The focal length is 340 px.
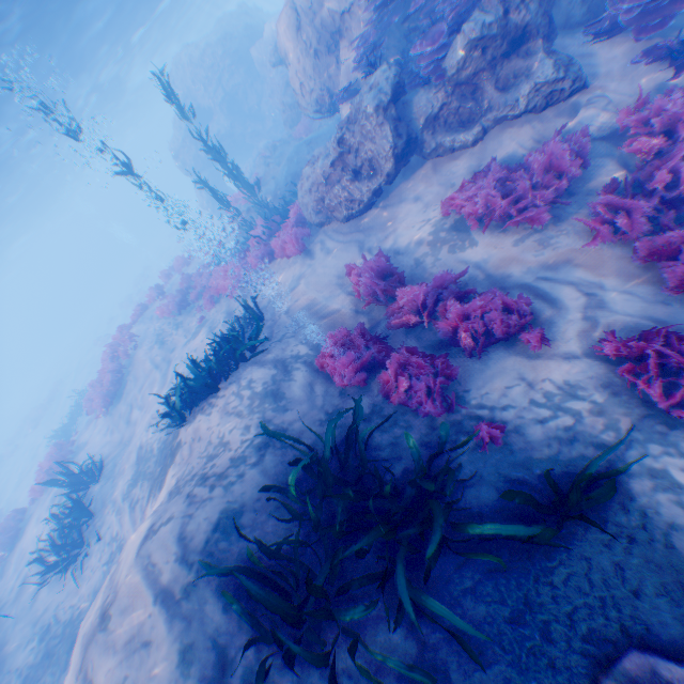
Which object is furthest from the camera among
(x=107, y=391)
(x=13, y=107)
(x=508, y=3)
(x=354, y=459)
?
(x=13, y=107)

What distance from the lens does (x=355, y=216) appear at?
9.70 meters

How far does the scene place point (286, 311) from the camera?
8.65 meters

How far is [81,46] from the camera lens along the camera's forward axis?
1958 centimetres

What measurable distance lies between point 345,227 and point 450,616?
8.90 metres

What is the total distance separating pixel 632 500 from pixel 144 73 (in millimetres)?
48136

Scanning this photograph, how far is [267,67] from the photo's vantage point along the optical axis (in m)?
22.2

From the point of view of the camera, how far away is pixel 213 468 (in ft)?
17.4

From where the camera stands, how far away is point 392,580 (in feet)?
11.5

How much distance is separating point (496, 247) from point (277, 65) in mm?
18052

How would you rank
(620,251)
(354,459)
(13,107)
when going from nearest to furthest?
(354,459) < (620,251) < (13,107)

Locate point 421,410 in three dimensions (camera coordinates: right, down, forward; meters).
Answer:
(1.10, 0.95, 4.73)

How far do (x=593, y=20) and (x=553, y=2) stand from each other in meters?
1.18

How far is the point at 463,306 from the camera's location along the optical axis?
5.41 meters

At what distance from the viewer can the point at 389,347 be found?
6059 millimetres

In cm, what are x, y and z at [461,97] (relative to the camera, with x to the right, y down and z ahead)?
(268, -550, 770)

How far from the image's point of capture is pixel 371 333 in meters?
6.72

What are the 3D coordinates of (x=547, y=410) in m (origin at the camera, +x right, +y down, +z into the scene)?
(2.44, 0.82, 4.05)

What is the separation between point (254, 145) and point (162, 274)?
14.4 metres

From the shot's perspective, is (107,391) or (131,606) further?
(107,391)

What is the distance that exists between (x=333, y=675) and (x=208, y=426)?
4551 mm

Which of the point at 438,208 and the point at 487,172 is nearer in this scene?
the point at 487,172

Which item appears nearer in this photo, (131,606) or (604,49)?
(131,606)
